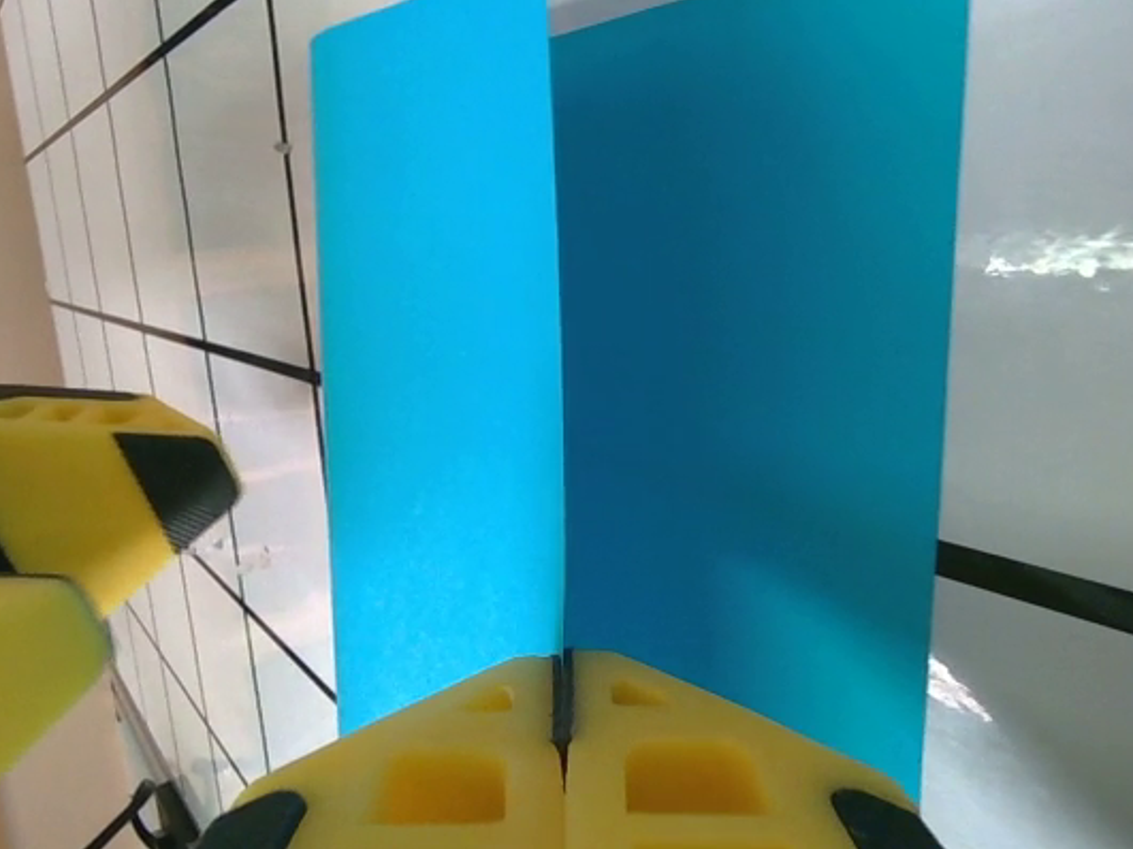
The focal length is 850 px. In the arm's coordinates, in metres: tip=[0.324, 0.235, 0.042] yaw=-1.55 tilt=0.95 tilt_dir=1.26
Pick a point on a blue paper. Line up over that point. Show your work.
Blue paper: at (756, 133)
Where the gripper would land: (749, 623)
Error right in the picture ≈ 0.001 m
Error up in the picture ≈ 0.062 m
Picture right, in the arm's axes = (cos(yaw), sin(yaw)) = (cos(-1.55), sin(-1.55)) = (0.021, -1.000)
Picture up, in the arm's axes = (-sin(yaw), cos(yaw)) = (1.000, 0.021)
Move = error right · picture right + error up · picture up = 0.001 · (0.021, -1.000) + 0.062 · (1.000, 0.021) = (0.062, 0.000) m
Target = tip + move = (0.324, 0.235) + (0.062, 0.000) = (0.386, 0.235) m
Length of the move = √(0.062² + 0.000²) = 0.062 m
Lined up before the move (within 0.02 m)? 0.062 ≥ 0.02, so no
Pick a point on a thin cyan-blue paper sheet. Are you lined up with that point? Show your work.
Thin cyan-blue paper sheet: at (756, 180)
Where the gripper would land: (749, 623)
Error right in the picture ≈ 0.001 m
Error up in the picture ≈ 0.056 m
Picture right, in the arm's axes = (cos(yaw), sin(yaw)) = (cos(-1.55), sin(-1.55)) = (0.021, -1.000)
Picture up, in the arm's axes = (-sin(yaw), cos(yaw)) = (1.000, 0.021)
Move = error right · picture right + error up · picture up = 0.001 · (0.021, -1.000) + 0.056 · (1.000, 0.021) = (0.056, 0.000) m
Target = tip + move = (0.324, 0.235) + (0.056, 0.000) = (0.380, 0.235) m
Length of the move = √(0.056² + 0.000²) = 0.056 m
Lined up (within 0.02 m)? 0.056 ≥ 0.02, so no
